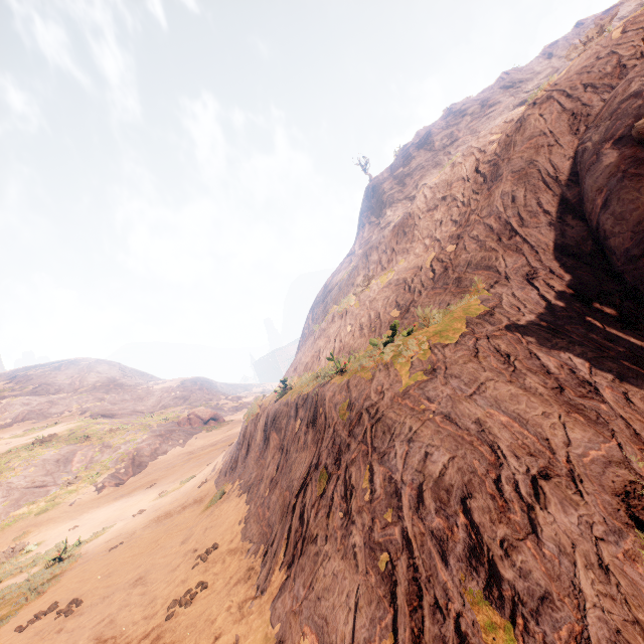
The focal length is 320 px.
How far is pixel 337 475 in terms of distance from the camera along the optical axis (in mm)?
4777

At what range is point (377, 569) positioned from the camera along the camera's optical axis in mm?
3291

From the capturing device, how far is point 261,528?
6.40 meters

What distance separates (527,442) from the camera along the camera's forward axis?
3.66 m

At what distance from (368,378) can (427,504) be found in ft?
8.41

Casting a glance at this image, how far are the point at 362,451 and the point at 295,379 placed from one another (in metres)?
7.06

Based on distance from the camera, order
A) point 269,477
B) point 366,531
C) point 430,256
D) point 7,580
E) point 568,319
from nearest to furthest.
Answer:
1. point 366,531
2. point 568,319
3. point 269,477
4. point 430,256
5. point 7,580

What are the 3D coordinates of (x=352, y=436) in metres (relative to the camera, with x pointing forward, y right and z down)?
(5.13, 0.49, 1.82)

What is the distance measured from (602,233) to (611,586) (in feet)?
21.2

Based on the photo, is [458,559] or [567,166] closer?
[458,559]

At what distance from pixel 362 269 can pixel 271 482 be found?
12052 mm

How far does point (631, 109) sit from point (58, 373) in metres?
79.4

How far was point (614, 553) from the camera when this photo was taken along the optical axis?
279cm

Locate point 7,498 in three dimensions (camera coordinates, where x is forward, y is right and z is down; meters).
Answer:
(22.72, -22.19, 12.46)

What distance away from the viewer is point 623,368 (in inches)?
181

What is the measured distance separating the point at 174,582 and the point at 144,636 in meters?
1.33

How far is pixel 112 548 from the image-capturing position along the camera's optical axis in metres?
10.6

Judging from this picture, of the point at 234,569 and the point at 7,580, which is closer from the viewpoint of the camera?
the point at 234,569

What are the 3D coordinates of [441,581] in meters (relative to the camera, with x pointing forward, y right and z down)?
(2.99, 1.11, 2.41)

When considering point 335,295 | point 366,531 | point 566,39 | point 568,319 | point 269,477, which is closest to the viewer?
point 366,531

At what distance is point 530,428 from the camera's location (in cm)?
381

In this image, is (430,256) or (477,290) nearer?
(477,290)

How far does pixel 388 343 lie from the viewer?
262 inches
